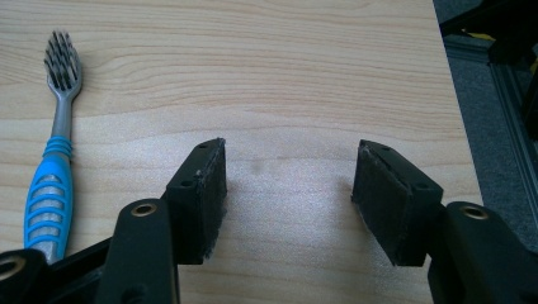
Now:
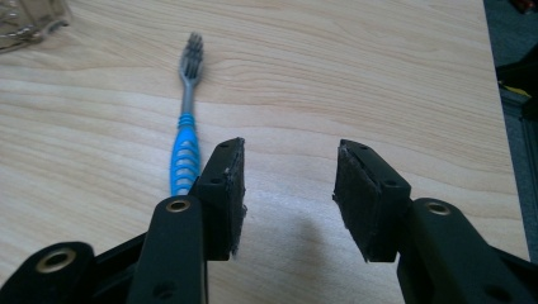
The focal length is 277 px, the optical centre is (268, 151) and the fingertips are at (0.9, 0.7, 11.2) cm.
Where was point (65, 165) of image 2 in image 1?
out of view
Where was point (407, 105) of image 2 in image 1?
[338, 76]
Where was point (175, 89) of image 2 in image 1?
[50, 106]
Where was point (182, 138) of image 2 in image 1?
[41, 173]
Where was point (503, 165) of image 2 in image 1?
[454, 129]
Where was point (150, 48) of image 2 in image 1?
[18, 59]
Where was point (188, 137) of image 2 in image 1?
[50, 169]
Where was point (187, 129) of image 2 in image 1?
[50, 159]
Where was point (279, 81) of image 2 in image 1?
[181, 74]
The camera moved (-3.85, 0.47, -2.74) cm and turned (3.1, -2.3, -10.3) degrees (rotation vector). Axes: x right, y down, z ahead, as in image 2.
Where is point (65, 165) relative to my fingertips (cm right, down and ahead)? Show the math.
Same point in image 1: out of view, so can't triangulate
Estimated depth ≈ 13.1 cm
Right of the camera = (x − centre x) × depth / focal length = (65 − 268) × 13.1 / 277 = -9.6 cm
Down from the camera = (y − centre y) × depth / focal length = (165 − 151) × 13.1 / 277 = 0.7 cm
Offset = (right, down, depth) − fingertips = (-9.6, 0.7, 13.1) − (0.9, 0.7, 11.2) = (-10.5, 0.0, 1.9) cm
Is that point where the fingertips would close? no
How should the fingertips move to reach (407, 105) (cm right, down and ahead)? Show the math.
Same point in image 1: (338, 76)
Lens distortion: small
Without the rotation = (338, 76) rotated by (-3.1, 2.3, 10.3) degrees = (360, 106)
Disparity in x = 360 − 407 = -47 px
Pixels from centre = 360 − 268 = 92 px
Depth = (focal length × move right − pixels from centre × move ahead) / disparity = (277 × (-3.85) − 92 × (-2.74)) / (-47) = (-1066.45 − (-252.08)) / (-47) = -814.37 / (-47) = 17.3 cm
Right of the camera = (x − centre x) × depth / focal length = (407 − 268) × 17.3 / 277 = 8.7 cm
Down from the camera = (y − centre y) × depth / focal length = (105 − 151) × 17.3 / 277 = -2.9 cm
Offset = (right, down, depth) − fingertips = (8.7, -2.9, 17.3) − (0.9, 0.7, 11.2) = (7.8, -3.6, 6.1) cm
Is that point where the fingertips would close? no
